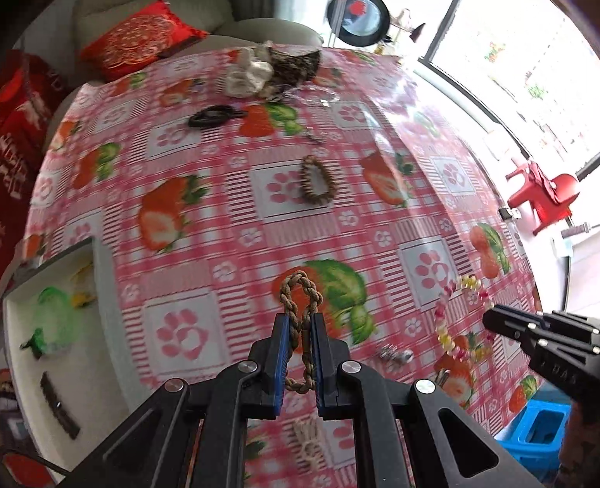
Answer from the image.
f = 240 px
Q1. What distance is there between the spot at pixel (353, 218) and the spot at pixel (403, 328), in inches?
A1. Approx. 5 in.

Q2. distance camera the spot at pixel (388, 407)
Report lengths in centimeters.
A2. Approx. 6 cm.

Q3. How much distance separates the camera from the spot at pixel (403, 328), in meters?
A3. Approx. 0.20 m.

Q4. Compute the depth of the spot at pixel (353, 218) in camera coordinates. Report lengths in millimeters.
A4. Approx. 241 mm.

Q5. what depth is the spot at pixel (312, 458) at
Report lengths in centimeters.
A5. Approx. 14 cm.

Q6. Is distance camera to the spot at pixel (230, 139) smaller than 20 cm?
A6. No.

